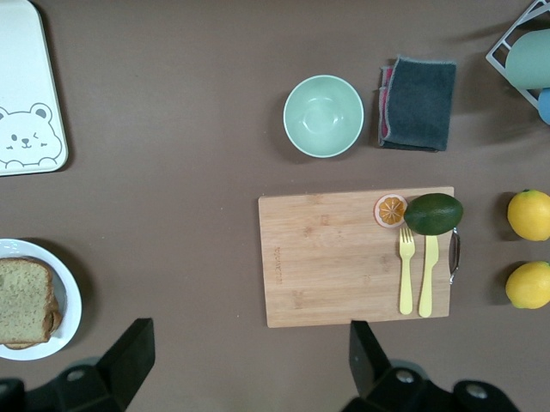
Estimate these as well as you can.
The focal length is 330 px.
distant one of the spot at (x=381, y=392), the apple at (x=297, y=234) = Apple not found.
